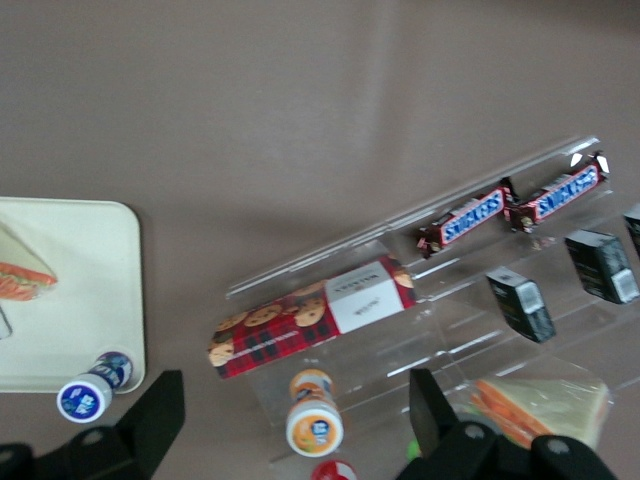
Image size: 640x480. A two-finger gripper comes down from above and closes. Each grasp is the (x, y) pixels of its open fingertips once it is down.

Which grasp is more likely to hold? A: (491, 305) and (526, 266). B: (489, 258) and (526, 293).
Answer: A

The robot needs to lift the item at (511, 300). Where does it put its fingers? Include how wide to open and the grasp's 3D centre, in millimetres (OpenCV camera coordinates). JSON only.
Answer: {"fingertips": [[489, 320], [552, 294]], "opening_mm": 77, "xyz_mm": [219, 75, 427]}

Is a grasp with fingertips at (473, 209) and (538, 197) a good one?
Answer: No

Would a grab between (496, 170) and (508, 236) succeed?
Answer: Yes

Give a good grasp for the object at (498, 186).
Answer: [[496, 170], [510, 236]]

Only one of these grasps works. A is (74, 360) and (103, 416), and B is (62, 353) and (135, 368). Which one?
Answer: A

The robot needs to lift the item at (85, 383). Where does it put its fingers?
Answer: [[70, 369], [118, 407]]

